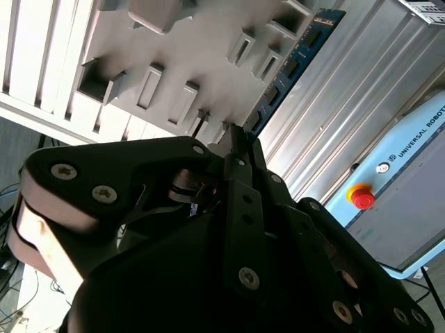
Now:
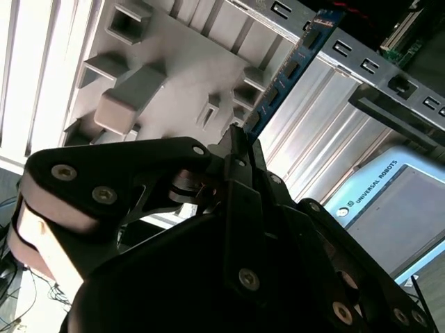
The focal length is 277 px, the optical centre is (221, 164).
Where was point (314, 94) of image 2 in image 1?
[358, 30]
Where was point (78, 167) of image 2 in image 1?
on the gripper
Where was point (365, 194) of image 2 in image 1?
[409, 146]
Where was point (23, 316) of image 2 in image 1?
[24, 308]
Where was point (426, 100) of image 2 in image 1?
out of view
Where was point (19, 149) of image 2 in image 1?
[27, 97]
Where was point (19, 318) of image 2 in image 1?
[19, 310]
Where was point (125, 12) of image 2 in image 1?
out of view
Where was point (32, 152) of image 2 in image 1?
[42, 101]
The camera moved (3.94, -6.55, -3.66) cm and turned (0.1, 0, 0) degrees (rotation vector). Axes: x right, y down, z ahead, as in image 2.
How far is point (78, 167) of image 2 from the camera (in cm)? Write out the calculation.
Same point in image 1: it moves with the camera, so can't triangulate
Depth by eye ~ 8.0 cm
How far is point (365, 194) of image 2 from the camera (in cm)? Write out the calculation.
Same point in image 1: (409, 146)
Lens distortion: small
Without the rotation = (409, 146) rotated by (-0.1, 0, 0) degrees = (409, 146)
Disparity in y = 146 - 194 = -48 px
Pixels from centre = 146 - 164 = -18 px
Depth = (focal length * move down - pixels from centre * move ahead) / disparity = (277 * (-6.55) - (-18) * (-3.66)) / (-48) = (-1814.35 - 65.88) / (-48) = -1880.23 / (-48) = 39.2 cm
